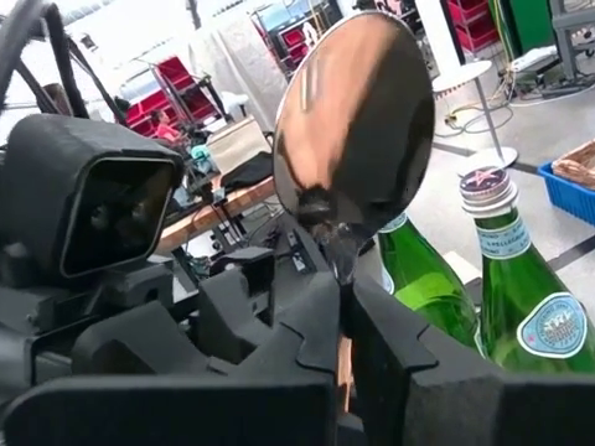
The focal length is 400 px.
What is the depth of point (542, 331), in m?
0.256
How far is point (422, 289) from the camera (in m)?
0.349
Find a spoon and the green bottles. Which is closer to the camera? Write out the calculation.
Spoon: at (352, 124), depth ≈ 10.3 cm
Green bottles: at (526, 304), depth ≈ 25.7 cm
Compare the depths: 10.3 < 25.7
Closer: spoon
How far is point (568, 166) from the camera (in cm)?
189.4
